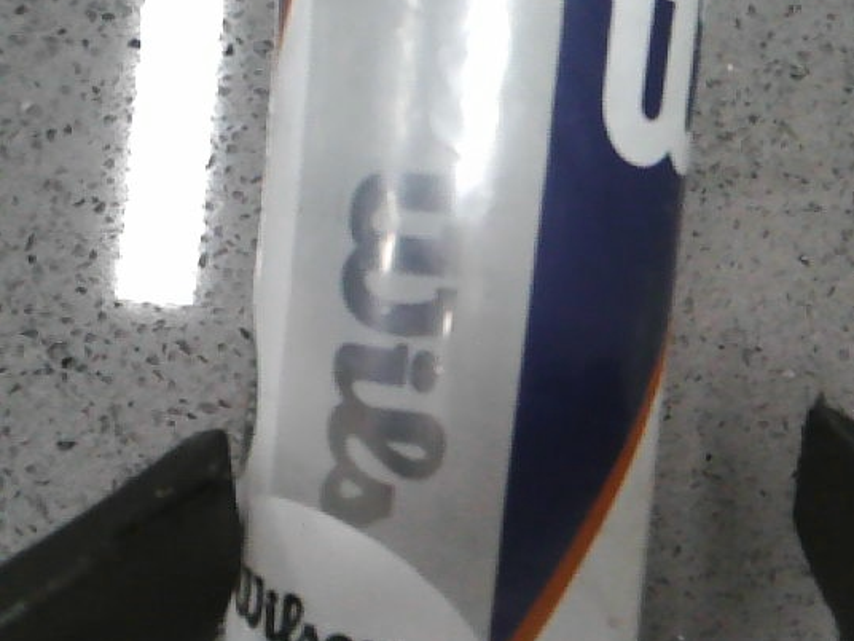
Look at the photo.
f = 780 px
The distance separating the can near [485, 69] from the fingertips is 63 millimetres.
